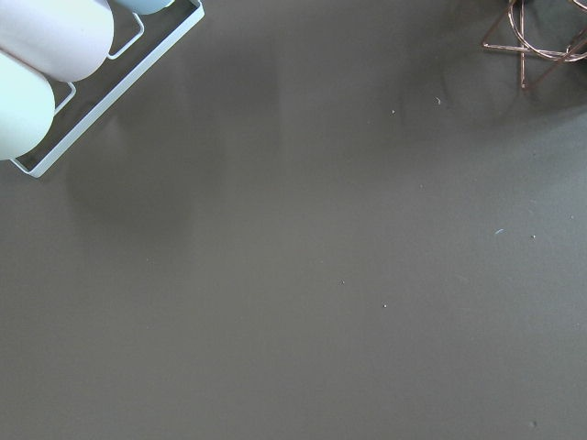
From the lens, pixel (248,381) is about thirty-seven centimetres away.
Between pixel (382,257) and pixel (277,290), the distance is ten centimetres.
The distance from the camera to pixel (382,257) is thirty-nine centimetres.
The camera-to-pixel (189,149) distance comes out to forty centimetres.
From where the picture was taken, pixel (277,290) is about thirty-eight centimetres away.
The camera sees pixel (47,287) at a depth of thirty-seven centimetres.
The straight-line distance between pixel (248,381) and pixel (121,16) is thirty-six centimetres.
